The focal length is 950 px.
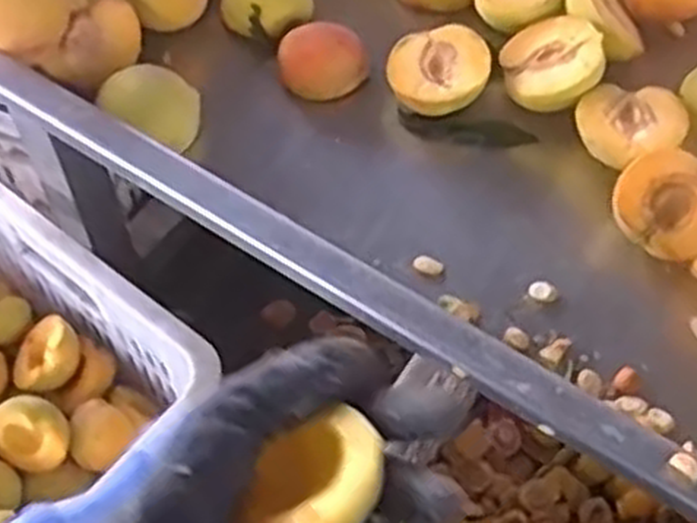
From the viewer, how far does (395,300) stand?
17.85 inches

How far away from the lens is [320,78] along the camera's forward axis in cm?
57.6

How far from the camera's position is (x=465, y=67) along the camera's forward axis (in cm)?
56.2

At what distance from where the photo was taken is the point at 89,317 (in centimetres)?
73.1

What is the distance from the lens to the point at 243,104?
0.590m

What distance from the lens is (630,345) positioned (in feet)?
1.644

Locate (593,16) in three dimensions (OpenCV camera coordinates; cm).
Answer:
(14.9, -14.8, 57.5)

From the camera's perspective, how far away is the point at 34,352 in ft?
2.425

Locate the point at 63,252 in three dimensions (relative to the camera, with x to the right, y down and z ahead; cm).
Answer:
(-20.4, -0.7, 68.1)

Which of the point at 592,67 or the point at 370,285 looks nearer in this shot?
the point at 370,285

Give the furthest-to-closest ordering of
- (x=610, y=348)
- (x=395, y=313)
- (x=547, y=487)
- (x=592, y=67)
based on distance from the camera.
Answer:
(x=547, y=487), (x=592, y=67), (x=610, y=348), (x=395, y=313)

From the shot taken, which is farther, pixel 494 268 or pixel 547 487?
pixel 547 487

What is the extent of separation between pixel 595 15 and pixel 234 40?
228 mm

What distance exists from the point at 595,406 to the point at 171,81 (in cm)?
29.2

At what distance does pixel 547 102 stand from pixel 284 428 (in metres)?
0.306

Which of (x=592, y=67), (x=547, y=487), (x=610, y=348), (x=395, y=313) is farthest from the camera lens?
(x=547, y=487)

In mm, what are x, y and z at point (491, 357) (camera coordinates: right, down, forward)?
(66, 44, 438)

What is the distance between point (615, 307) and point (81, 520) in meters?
0.318

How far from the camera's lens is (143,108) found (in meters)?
0.525

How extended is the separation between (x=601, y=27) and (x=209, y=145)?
245 mm

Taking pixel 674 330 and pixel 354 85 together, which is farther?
pixel 354 85

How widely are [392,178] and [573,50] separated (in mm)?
131

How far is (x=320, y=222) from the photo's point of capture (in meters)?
0.537
